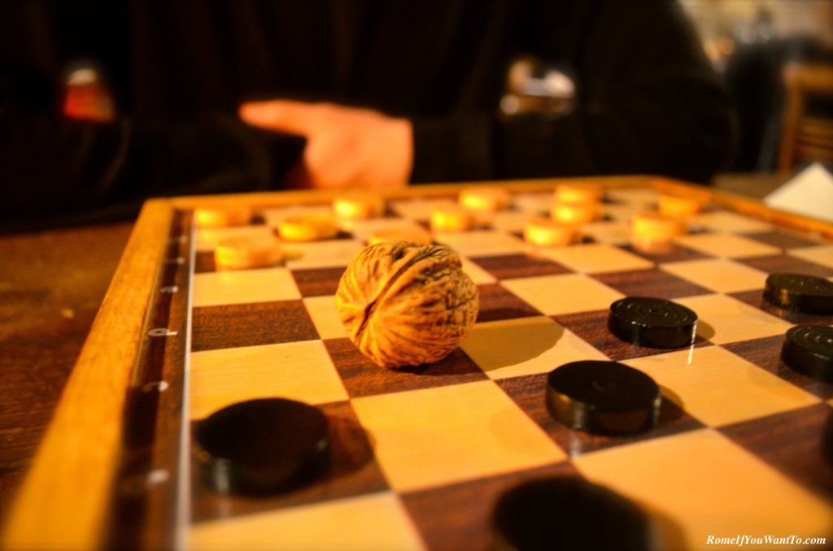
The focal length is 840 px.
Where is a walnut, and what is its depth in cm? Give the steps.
Position in the image: (406, 303)
Endpoints: (336, 300), (477, 305)
Apparent size = sqrt((477 - 336)**2 + (305 - 300)**2) = 141 px
Physical size ~ 3.6 cm
Distance from the camera = focal length * physical size / apparent size = 840 * 3.6 / 141 = 21.4 cm
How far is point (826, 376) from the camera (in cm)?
21.1
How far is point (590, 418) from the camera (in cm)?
18.9
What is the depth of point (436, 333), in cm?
20.9
